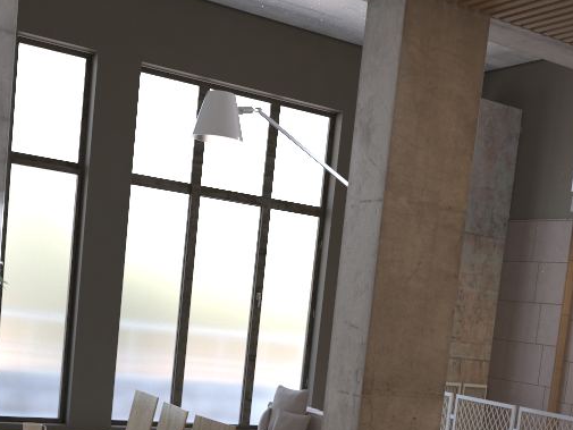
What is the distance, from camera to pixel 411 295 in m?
5.00

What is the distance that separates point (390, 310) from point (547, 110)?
8382 mm

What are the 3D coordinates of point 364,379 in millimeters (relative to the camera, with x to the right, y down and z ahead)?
(382, 797, 4850)

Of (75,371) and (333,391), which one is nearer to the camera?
(333,391)

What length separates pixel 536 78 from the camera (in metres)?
13.0

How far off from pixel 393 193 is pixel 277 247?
26.4ft

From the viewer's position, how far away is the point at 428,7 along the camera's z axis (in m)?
5.08

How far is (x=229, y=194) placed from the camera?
1258 centimetres

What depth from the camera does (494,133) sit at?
12.8 m

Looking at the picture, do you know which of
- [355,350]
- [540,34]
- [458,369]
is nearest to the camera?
[355,350]

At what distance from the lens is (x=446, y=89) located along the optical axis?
16.8ft

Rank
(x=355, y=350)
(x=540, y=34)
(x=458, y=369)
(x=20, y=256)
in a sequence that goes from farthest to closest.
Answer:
(x=458, y=369) > (x=20, y=256) > (x=540, y=34) > (x=355, y=350)

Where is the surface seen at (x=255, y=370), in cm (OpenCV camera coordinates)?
(-40, 197, 1275)

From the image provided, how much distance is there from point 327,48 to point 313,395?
14.4 ft

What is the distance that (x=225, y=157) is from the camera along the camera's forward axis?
41.5ft

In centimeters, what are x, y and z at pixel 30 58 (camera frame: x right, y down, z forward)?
(-275, -162, 1153)

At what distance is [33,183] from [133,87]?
5.12 ft

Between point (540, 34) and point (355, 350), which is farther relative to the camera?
point (540, 34)

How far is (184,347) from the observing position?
40.0ft

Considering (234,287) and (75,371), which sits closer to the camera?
(75,371)

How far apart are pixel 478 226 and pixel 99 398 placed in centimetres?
514

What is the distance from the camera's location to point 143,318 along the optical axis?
1204cm

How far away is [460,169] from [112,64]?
7311 mm
